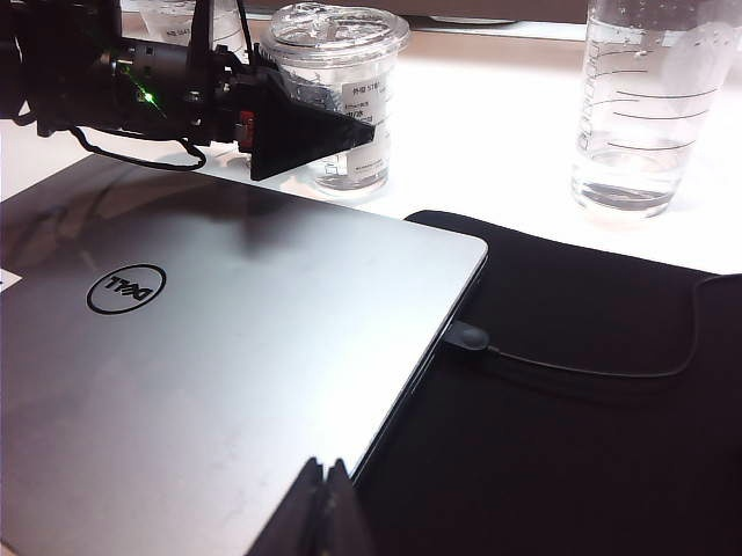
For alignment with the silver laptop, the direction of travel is left.
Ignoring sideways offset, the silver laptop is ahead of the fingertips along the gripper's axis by 5.2 inches.
